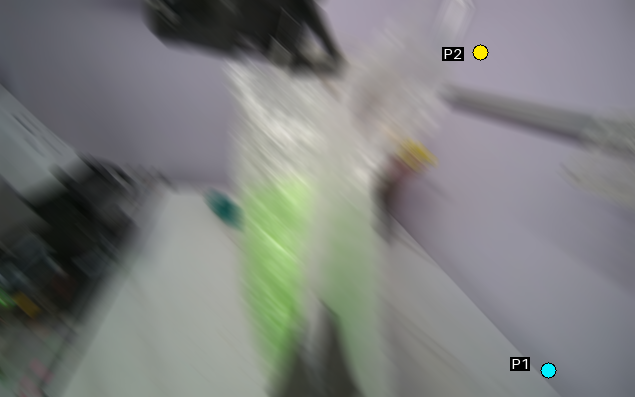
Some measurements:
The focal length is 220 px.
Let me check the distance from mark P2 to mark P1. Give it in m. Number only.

0.670

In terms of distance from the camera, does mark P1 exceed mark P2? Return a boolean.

False

